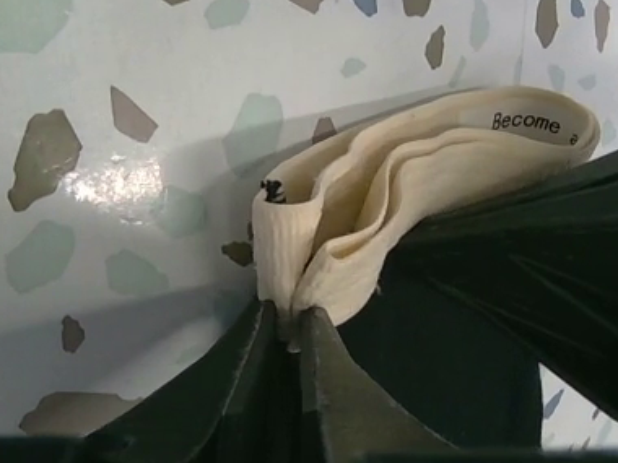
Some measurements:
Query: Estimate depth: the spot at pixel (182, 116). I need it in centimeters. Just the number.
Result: 14.1
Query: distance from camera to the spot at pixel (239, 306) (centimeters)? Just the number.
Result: 16.6
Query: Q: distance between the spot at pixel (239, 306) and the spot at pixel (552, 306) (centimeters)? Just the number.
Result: 8.3
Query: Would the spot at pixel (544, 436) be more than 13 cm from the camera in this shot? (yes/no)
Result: Yes.
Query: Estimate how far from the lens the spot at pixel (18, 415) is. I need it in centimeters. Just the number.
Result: 13.6
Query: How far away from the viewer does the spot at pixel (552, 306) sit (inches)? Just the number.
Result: 6.6
